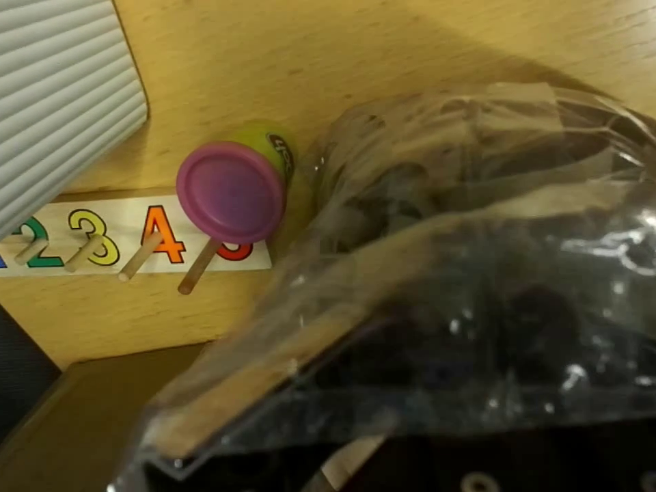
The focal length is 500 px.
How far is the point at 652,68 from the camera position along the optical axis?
0.215 metres

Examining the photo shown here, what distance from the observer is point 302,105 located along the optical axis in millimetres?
262

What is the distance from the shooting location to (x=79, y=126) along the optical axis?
22.4cm

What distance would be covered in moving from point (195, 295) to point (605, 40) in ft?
0.916

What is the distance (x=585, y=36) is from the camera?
0.703 feet

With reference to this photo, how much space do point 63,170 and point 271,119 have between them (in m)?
0.103

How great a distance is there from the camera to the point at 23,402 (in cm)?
44.0

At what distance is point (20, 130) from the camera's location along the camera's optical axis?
0.193 metres

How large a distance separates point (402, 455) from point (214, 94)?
0.760ft

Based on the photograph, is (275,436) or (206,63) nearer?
(275,436)

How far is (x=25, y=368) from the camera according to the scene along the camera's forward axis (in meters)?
0.425

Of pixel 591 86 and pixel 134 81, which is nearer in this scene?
pixel 591 86

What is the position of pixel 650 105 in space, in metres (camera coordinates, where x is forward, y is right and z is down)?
(0.223, 0.150, -0.065)

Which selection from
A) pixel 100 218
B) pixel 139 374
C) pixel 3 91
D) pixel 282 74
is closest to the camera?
pixel 3 91

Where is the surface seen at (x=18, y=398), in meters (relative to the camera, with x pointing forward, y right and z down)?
(0.438, -0.258, 0.128)

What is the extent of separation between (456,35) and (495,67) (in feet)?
0.077

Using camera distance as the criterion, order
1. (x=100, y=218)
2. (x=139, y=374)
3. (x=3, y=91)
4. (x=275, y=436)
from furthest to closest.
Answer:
(x=139, y=374) > (x=100, y=218) > (x=3, y=91) > (x=275, y=436)

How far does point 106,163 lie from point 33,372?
0.723 feet

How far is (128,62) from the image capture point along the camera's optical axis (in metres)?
0.263

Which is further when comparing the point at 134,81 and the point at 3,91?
the point at 134,81

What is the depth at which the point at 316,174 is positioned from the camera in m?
0.270

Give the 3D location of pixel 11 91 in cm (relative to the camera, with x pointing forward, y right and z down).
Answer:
(19.1, -11.4, -5.6)

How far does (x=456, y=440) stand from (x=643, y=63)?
0.211 metres
